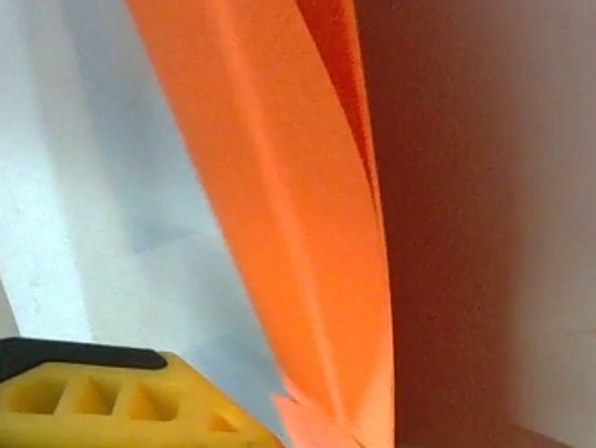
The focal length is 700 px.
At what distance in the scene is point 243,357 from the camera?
203 mm

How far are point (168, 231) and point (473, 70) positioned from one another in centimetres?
14.5

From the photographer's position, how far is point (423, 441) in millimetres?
133

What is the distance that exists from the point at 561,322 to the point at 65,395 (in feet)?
0.342

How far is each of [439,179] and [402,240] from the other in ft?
0.055

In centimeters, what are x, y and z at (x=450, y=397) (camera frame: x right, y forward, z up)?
(2.7, 12.1, -3.1)

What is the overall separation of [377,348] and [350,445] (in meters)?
0.030

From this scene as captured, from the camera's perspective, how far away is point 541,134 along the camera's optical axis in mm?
87

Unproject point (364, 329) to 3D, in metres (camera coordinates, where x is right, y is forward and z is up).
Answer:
(0.012, 0.121, -0.018)

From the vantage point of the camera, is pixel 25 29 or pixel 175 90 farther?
pixel 25 29

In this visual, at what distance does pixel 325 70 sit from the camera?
0.356 feet

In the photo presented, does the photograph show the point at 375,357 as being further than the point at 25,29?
No

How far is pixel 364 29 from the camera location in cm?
11.1

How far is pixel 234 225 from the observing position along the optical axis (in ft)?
0.536

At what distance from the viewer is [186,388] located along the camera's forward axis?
154 millimetres

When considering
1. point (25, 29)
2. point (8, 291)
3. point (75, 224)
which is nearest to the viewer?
point (25, 29)

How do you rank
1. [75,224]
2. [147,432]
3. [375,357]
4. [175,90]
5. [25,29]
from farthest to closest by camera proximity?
[75,224]
[25,29]
[175,90]
[147,432]
[375,357]

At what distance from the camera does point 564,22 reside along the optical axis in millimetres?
79

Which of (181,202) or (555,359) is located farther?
(181,202)

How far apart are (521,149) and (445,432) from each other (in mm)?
60

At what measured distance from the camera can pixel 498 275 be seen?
0.332 ft

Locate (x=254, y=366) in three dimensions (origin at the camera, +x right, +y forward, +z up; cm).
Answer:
(-1.2, 19.9, -4.0)

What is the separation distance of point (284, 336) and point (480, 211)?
6.8 centimetres
